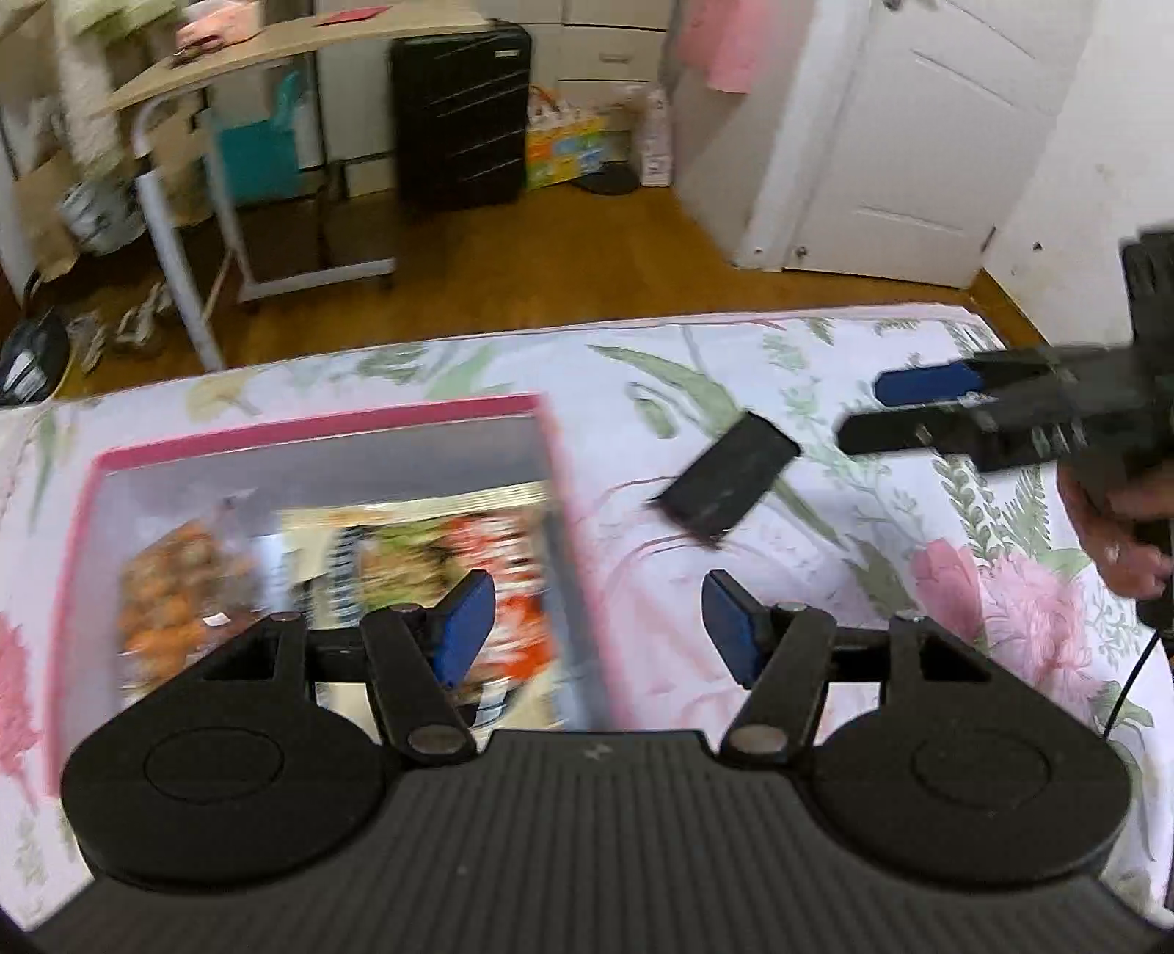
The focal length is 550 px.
Camera distance of the pink box? [cm] Number only.
26.9
What does the black packet measure across? [cm] Number only.
5.4
How far would I have to move to get from the pink box at [322, 434] to the white door at [910, 139] in a straight line? [cm] Number only.
149.7
How much distance lies between the rolling desk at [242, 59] and the black suitcase at [461, 110], point to point? [cm] Number only.
78.5
Can you tell how far the rolling desk is from the camera? [cm] Number only.
45.6
